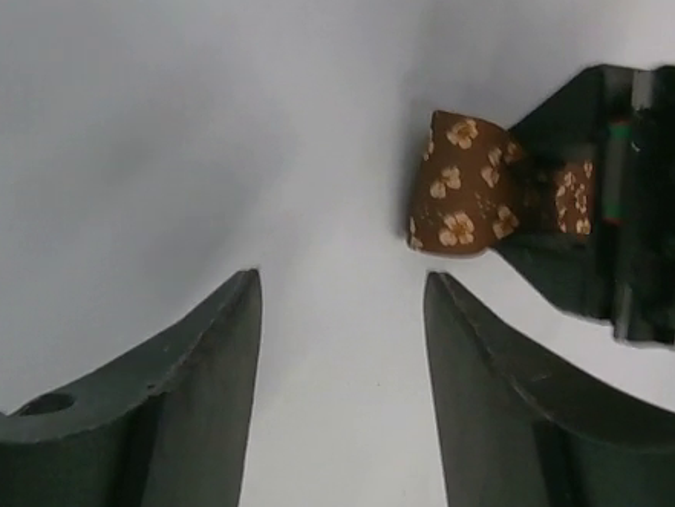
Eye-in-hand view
Input: Of the two, pixel column 548, row 486 and pixel column 198, row 69, which is closest to the camera?
Output: pixel column 548, row 486
Input: Of the two, pixel column 170, row 157 and pixel column 360, row 448, which is closest to the camera?
Output: pixel column 170, row 157
Input: From the viewpoint of this shot, is pixel column 164, row 305 under 4 inches away?
Output: no
Input: Depth of pixel column 651, row 300 from the viewer? I need it in inches. Round it.
Output: 7 inches
Input: Guess how far pixel column 78, row 29 is from the lens. I need it in inches. Round it.
Output: 6 inches
